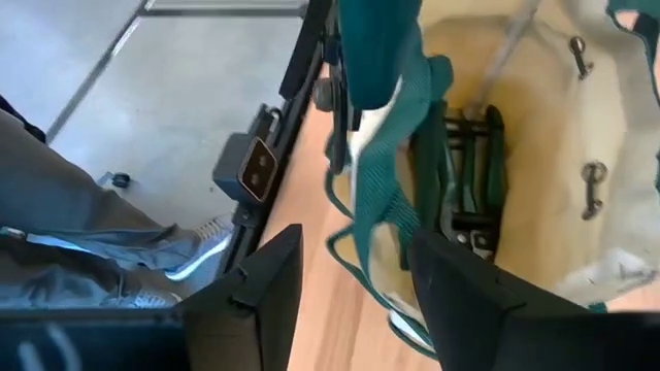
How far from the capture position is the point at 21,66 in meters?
2.026

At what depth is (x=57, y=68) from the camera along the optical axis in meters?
1.955

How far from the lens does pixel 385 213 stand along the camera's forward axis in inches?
5.07

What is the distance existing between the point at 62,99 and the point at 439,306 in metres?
2.328

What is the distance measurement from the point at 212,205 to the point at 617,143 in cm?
130.1

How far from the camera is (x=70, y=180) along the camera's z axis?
34.03 inches

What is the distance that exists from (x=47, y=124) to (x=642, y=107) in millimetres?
2278

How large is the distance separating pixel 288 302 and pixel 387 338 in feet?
0.591

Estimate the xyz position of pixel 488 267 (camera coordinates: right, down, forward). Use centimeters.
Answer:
(3.6, 1.9, 7.5)

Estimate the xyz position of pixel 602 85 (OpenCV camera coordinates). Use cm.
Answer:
(13.2, -4.8, 16.1)

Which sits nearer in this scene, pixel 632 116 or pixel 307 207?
pixel 632 116

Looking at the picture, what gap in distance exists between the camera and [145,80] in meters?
1.753

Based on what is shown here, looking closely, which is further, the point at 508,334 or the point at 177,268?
the point at 177,268

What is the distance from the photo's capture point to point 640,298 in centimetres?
21.8

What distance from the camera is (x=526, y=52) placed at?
212 mm

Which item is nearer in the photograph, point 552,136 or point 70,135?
point 552,136

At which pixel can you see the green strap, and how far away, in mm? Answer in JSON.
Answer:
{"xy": [387, 186], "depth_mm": 130}

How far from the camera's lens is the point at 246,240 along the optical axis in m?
0.287
